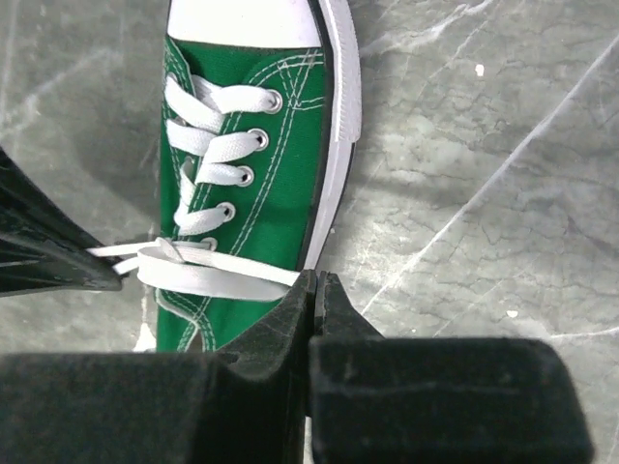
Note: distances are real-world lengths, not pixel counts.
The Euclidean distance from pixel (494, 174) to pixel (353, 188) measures 6.5 centimetres.
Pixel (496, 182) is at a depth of 17.6 centimetres.
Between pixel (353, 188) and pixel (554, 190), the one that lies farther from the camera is pixel (353, 188).
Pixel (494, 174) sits 17.5 centimetres from the camera.
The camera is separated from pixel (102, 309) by 31.5 centimetres.
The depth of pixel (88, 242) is 22.2 centimetres.
